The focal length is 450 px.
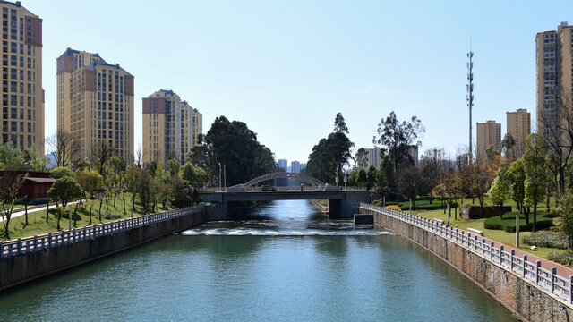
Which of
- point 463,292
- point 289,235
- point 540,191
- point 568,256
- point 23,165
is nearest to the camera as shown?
point 568,256

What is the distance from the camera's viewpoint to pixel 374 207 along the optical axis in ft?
245

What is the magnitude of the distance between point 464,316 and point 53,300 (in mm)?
24164

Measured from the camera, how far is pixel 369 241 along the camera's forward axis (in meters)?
52.2

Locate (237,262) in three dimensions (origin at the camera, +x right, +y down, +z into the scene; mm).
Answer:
(-4362, 9084, 39969)

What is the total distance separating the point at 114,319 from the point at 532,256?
79.2ft

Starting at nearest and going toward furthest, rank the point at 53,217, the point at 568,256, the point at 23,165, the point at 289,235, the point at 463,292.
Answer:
the point at 568,256 → the point at 463,292 → the point at 53,217 → the point at 289,235 → the point at 23,165

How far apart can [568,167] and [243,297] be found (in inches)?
1200

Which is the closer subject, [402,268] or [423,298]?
[423,298]

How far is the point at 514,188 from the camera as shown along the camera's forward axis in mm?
38156

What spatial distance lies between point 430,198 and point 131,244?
169 feet

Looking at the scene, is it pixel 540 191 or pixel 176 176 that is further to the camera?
pixel 176 176

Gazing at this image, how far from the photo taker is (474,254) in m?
29.8

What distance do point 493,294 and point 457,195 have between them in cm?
3650

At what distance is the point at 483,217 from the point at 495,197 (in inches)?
163

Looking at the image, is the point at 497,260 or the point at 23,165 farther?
the point at 23,165

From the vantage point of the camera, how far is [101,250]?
40.7 metres

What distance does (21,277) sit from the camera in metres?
29.5

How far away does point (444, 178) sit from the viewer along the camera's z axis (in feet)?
201

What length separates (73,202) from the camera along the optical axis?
5550 centimetres

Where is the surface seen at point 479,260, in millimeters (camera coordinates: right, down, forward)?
(12488, 6461, 28938)

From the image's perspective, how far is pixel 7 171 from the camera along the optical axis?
48250mm

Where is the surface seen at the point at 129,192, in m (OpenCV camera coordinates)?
(-26.36, 5.33, 75.00)
